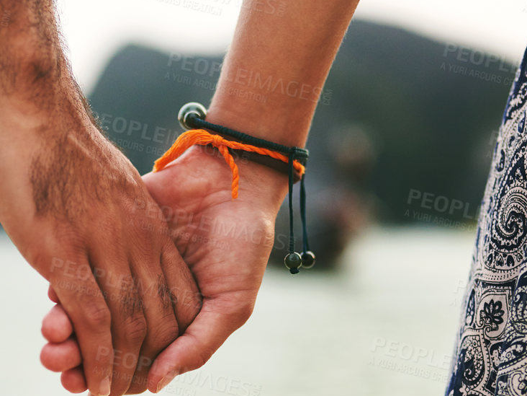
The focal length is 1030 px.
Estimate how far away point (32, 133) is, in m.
0.447
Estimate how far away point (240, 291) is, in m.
0.524
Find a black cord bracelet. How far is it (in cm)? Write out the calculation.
Location: (291, 155)
Opposite edges: (195, 101), (316, 262)
Apparent span = sqrt((316 - 195)^2 + (262 - 101)^2) = 201 px
Physical span: about 10.5 cm
Depth = focal length * physical span / apparent span = 1030 * 10.5 / 201 = 53.8 cm
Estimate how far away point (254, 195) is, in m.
0.534
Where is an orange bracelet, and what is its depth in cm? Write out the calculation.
Location: (224, 150)
Opposite edges: (170, 146), (303, 164)
Apparent span = sqrt((303 - 170)^2 + (164 - 146)^2) = 134 px
Physical span: about 7.0 cm
Depth = focal length * physical span / apparent span = 1030 * 7.0 / 134 = 53.8 cm
